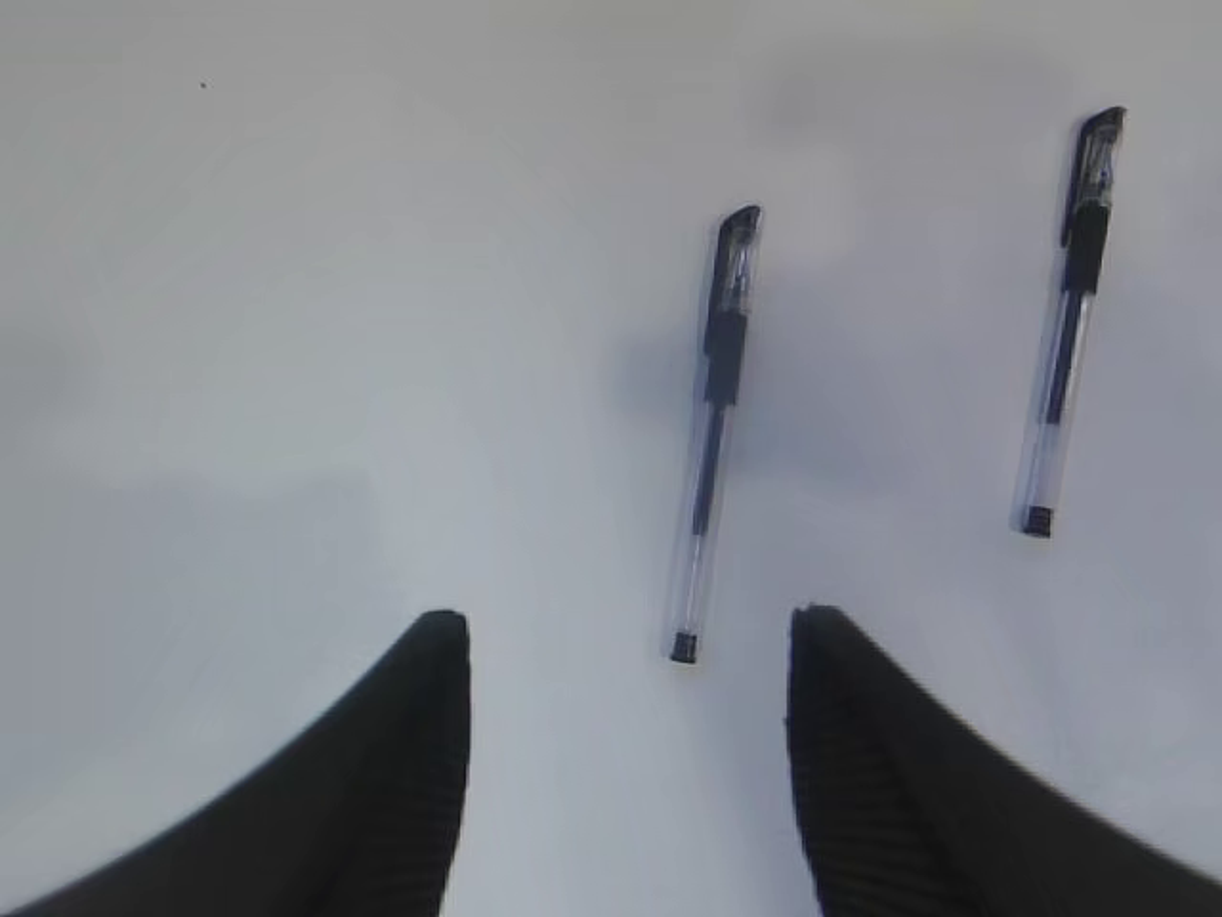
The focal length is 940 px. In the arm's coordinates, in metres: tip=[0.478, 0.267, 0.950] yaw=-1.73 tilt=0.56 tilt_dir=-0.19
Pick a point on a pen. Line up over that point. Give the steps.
Pen: at (1089, 209)
Going straight down, the gripper lands at: (610, 638)
Offset right in the image ≈ 0.160 m
Offset up in the image ≈ 0.143 m
Image right, in the arm's axes = (cos(yaw), sin(yaw)) = (cos(-1.73), sin(-1.73)) = (-0.159, -0.987)
Image up, in the arm's axes = (-sin(yaw), cos(yaw)) = (0.987, -0.159)
Move = offset right × image right + offset up × image up = 0.160 × (-0.159, -0.987) + 0.143 × (0.987, -0.159) = (0.116, -0.181) m
Target = tip + move = (0.478, 0.267) + (0.116, -0.181) = (0.594, 0.086) m
Length of the move = √(0.116² + (-0.181)²) = 0.215 m
Lined up before the move (within 0.02 m)? 0.215 ≥ 0.02, so no
